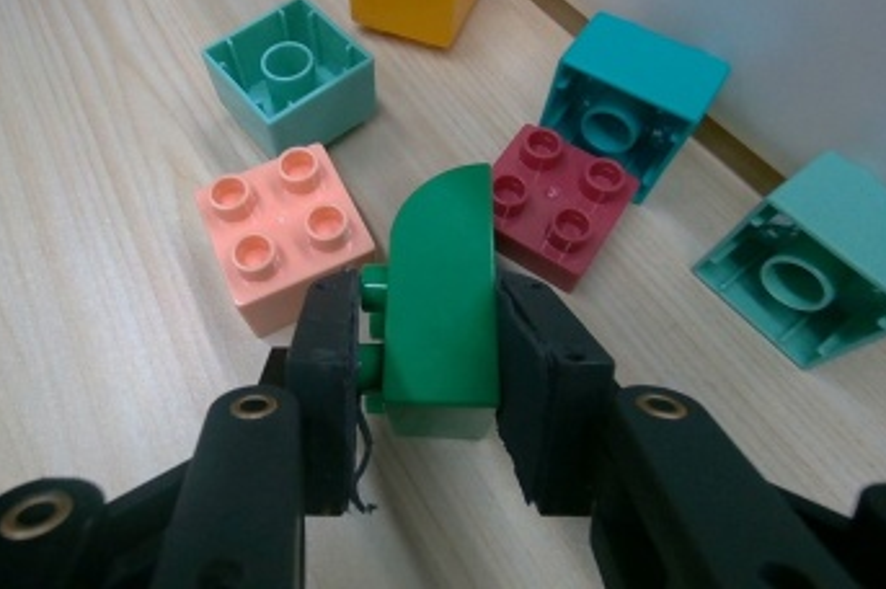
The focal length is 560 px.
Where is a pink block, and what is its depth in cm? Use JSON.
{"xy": [280, 233], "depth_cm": 12.0}
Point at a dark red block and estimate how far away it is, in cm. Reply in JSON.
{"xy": [561, 202], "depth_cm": 13.1}
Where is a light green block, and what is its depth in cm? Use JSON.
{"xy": [290, 76], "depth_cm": 14.6}
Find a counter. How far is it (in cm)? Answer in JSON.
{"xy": [60, 164], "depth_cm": 15.6}
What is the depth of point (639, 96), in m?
0.117
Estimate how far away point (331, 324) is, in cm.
8.2
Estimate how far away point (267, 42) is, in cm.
14.9
